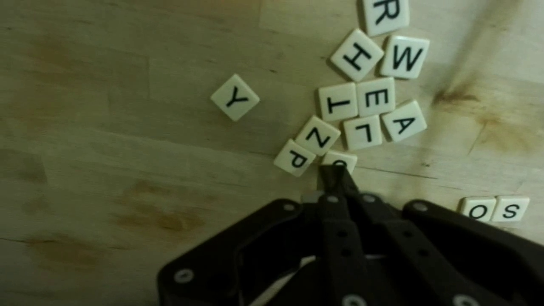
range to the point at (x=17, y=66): 15.8 cm
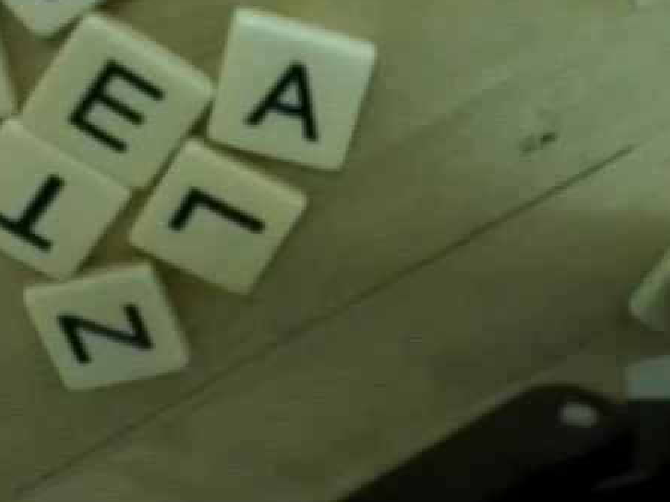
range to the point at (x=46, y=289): 16.8 cm
